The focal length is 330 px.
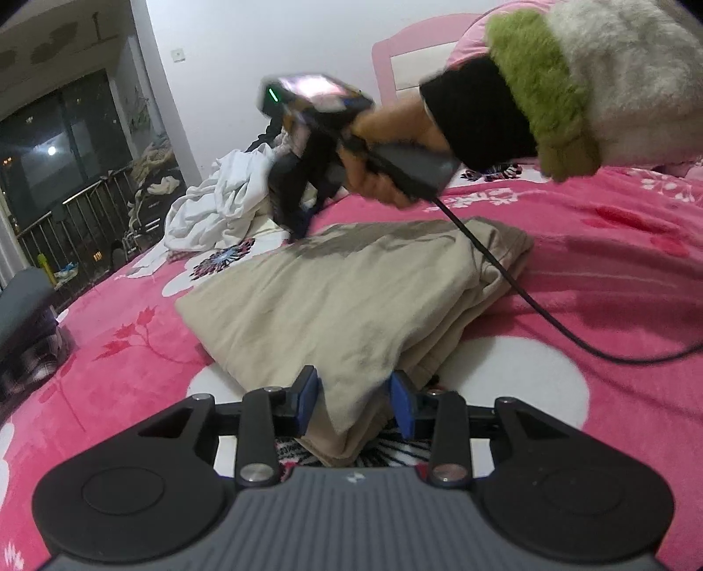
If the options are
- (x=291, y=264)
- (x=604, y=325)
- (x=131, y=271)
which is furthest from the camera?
(x=131, y=271)

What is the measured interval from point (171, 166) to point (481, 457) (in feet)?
7.70

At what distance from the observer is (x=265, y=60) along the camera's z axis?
5.276 ft

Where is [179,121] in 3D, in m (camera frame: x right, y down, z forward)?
(-1.048, -1.081, 1.531)

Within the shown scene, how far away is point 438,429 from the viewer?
0.08 m

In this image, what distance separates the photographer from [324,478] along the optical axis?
6.1 centimetres

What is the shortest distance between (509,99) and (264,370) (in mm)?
245

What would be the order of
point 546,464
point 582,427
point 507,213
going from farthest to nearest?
point 507,213 > point 582,427 > point 546,464

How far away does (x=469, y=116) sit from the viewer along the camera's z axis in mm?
202

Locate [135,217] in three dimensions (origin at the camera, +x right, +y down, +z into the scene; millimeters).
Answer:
(-1564, -604, 1899)

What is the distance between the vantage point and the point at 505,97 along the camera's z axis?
18.2 cm

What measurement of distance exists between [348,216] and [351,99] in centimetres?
23.8

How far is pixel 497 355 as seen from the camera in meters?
0.19

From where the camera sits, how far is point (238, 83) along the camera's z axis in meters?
1.61

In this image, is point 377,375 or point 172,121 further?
point 172,121

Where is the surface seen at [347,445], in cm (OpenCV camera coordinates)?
(-0.4, 6.8, 14.6)

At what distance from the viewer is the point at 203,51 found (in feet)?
4.62

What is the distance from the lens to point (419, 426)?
0.312ft

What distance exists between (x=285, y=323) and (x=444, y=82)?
215mm

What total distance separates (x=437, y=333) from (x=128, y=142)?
372.9 centimetres

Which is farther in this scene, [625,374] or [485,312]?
[485,312]

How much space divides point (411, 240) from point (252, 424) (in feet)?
0.61

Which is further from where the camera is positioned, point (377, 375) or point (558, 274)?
point (558, 274)
